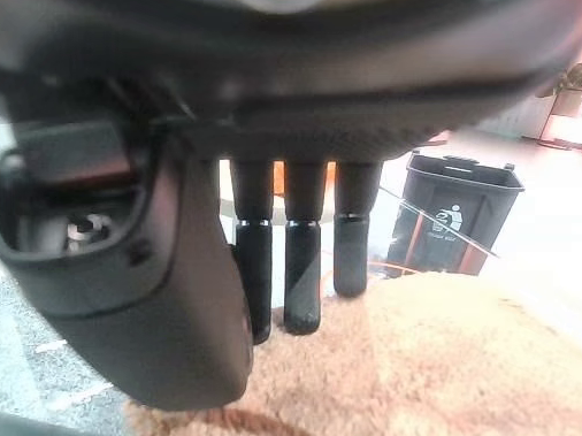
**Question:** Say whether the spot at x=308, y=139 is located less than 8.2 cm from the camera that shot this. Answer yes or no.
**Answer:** yes

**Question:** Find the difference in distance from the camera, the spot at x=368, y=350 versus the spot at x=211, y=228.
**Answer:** Close to 5.8 cm.

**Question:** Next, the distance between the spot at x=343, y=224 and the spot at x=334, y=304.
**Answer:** It comes to 3.5 cm.

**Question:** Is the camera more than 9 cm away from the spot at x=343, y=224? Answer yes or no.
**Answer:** yes

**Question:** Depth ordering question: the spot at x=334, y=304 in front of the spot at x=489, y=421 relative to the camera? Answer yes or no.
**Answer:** no

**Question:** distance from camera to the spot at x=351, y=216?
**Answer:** 13.5 cm from the camera.

